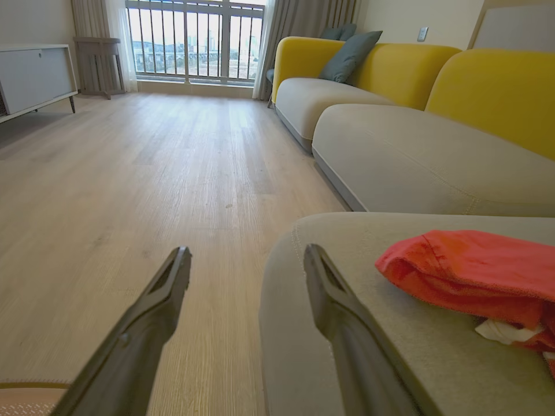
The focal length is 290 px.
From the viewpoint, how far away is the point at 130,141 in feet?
5.893

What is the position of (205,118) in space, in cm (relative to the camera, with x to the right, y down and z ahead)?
(-64.0, -80.0, 247.9)

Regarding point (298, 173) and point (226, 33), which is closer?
point (298, 173)

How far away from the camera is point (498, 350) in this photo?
26.6cm

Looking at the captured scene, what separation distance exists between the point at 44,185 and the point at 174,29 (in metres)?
3.071

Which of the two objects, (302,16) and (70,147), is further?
(302,16)

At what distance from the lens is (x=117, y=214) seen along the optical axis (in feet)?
3.438

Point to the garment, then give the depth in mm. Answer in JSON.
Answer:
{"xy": [499, 279], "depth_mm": 253}

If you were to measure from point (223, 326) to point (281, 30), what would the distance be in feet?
11.786

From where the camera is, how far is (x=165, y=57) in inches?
137.35

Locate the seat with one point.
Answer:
(337, 254)

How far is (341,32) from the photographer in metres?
3.190

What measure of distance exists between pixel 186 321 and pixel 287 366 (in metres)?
0.430

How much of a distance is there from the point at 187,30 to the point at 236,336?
387.8 cm

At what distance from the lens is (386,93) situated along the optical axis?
6.633ft

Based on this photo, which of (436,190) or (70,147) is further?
(70,147)

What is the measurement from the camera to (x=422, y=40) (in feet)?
7.525

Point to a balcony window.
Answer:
(196, 40)

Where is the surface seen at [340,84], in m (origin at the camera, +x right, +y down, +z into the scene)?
(0.484, -0.957, 2.271)

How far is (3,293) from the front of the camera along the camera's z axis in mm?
668
